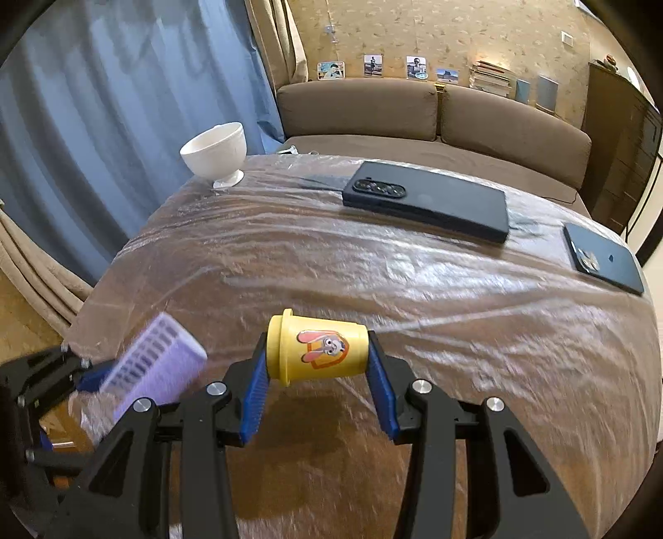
If I'm looking through this camera, how far away is the rabbit sticker at <317, 352>?
It's 95 mm away.

Checking: how far is the surface at <358, 396> from my camera right now?
The surface at <358, 396> sits about 135 mm away.

Please verify whether the lens is less than 600 mm from the surface at <315, 146>.
No

depth check: the surface at <104, 235> vs the surface at <398, 241>, which is farther
I'd go with the surface at <104, 235>.

I want the one farther from the camera, the surface at <342, 468> or the surface at <479, 130>.
I'd go with the surface at <479, 130>.

How far away from the viewer does the surface at <321, 330> sit?
It's 100 mm away.

Let me check the distance from the surface at <321, 330> to the rabbit sticker at <317, 352>.
It's about 9 mm.

